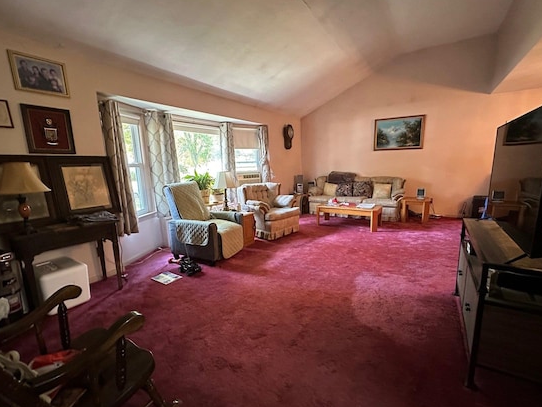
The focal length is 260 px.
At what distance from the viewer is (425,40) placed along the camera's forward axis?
15.4 feet

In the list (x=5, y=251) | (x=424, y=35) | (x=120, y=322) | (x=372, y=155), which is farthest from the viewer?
(x=372, y=155)

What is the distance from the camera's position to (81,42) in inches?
95.7

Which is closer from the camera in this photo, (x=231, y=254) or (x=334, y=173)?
(x=231, y=254)

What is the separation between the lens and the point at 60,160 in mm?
2502

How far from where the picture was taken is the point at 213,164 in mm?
4875

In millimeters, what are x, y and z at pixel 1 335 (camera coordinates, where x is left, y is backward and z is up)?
(1073, -1050, -529)

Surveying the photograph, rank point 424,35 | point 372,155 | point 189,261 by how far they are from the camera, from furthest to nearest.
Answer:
point 372,155, point 424,35, point 189,261

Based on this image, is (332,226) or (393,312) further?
(332,226)

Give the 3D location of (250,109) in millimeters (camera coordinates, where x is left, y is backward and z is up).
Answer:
(380, -5029, 1775)

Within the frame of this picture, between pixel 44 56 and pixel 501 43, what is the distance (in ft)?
20.0

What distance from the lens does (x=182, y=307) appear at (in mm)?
2283

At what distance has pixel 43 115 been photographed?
2384 mm

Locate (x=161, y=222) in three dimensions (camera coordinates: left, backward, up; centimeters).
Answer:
(167, -403, -30)

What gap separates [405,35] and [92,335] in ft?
18.5

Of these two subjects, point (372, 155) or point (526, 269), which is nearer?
point (526, 269)

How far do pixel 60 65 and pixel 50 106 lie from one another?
0.39 m

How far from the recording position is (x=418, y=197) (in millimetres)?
4977

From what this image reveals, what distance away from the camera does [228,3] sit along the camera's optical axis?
8.30ft

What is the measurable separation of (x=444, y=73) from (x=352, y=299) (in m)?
4.99

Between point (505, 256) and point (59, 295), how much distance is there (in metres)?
2.26

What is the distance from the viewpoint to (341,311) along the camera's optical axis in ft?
7.04

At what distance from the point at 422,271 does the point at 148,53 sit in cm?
374
